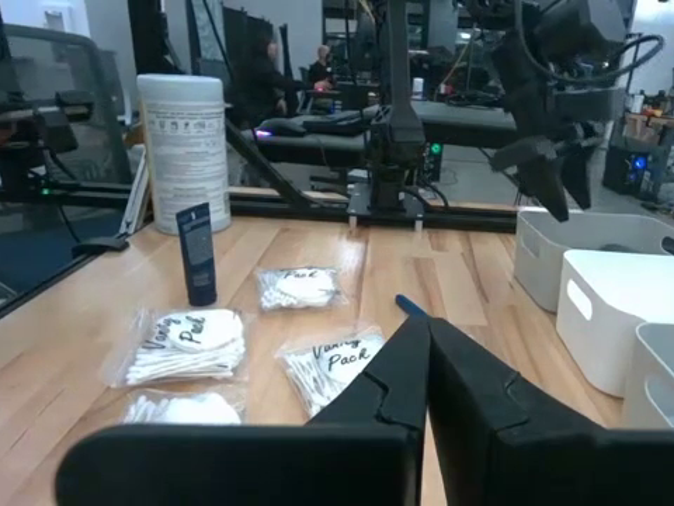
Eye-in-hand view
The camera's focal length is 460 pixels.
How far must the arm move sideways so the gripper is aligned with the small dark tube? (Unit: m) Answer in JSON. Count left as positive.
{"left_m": 0.200}
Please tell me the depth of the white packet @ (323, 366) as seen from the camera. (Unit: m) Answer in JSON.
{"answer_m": 0.353}
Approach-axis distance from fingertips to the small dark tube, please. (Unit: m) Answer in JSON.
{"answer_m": 0.325}
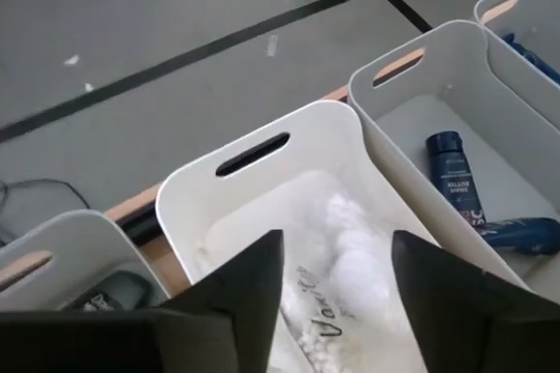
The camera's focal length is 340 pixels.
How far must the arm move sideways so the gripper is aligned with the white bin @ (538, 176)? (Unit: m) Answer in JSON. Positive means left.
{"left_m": -0.185}
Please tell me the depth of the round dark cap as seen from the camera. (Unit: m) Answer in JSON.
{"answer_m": 0.280}
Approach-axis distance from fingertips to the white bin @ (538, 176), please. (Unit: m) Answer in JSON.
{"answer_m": 0.176}
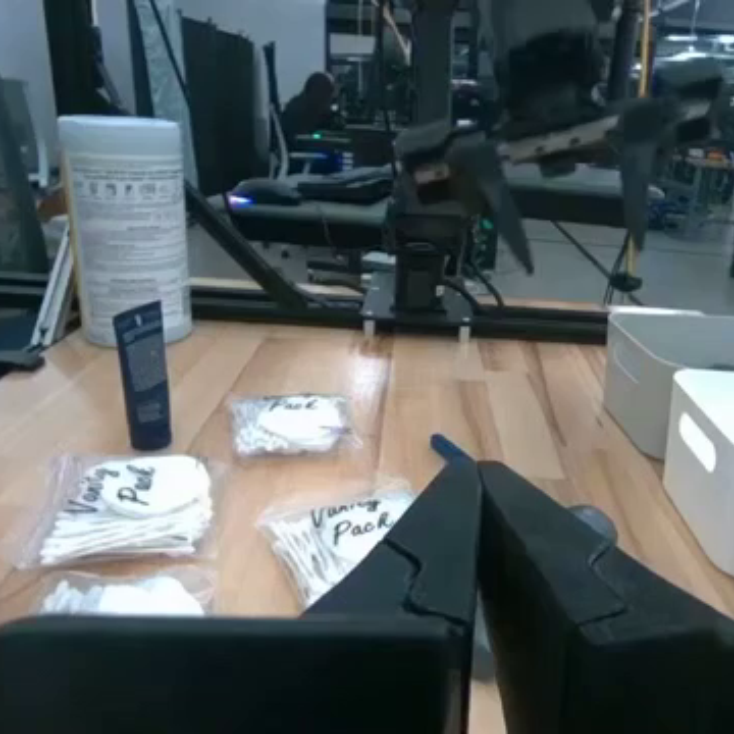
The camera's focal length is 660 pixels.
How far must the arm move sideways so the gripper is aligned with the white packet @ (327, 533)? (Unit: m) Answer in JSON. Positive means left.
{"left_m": 0.063}
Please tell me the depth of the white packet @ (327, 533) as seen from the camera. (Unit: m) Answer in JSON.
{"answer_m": 0.357}
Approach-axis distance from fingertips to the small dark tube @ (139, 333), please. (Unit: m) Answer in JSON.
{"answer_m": 0.325}
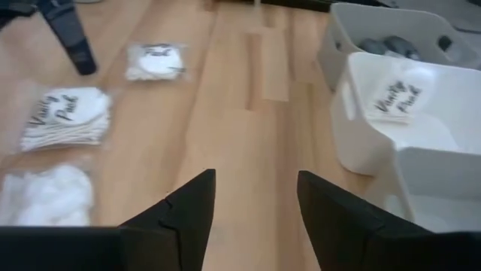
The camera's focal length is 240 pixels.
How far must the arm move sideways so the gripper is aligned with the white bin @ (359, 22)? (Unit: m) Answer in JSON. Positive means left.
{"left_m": -0.188}
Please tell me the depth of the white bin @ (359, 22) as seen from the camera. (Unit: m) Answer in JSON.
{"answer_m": 0.395}
